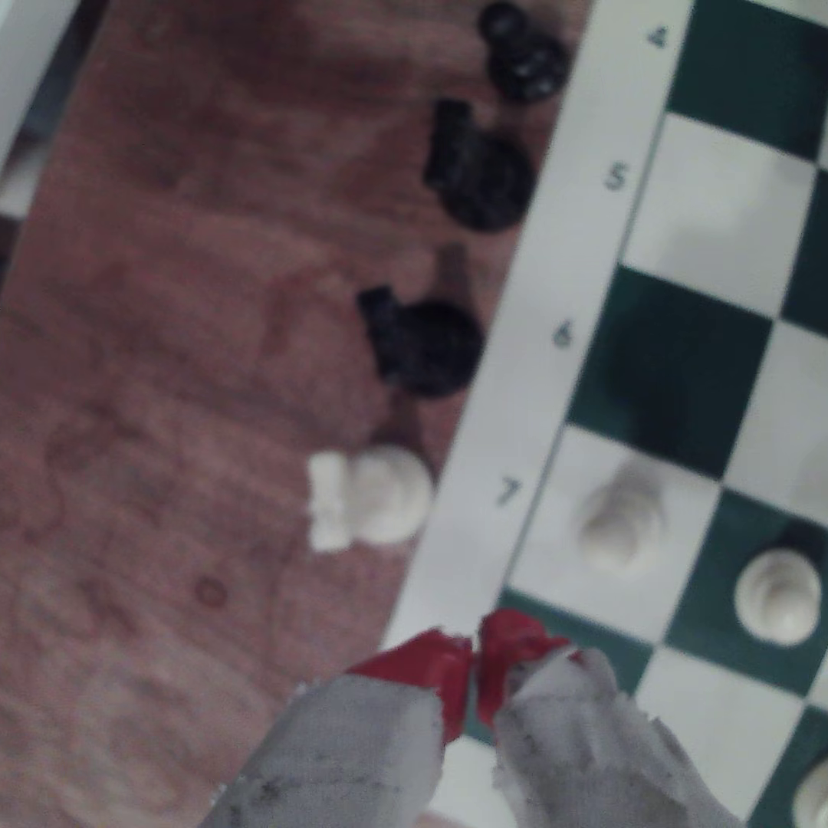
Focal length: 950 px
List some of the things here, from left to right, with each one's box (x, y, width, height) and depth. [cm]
white chess pawn: [308, 446, 126, 107]; 19.5 cm
black chess pawn: [357, 287, 127, 112]; 19.1 cm
black chess pawn: [424, 100, 112, 132]; 18.6 cm
black chess pawn: [478, 2, 92, 102]; 19.2 cm
white chess pawn: [578, 483, 87, 90]; 17.0 cm
white chess pawn: [734, 549, 89, 97]; 16.0 cm

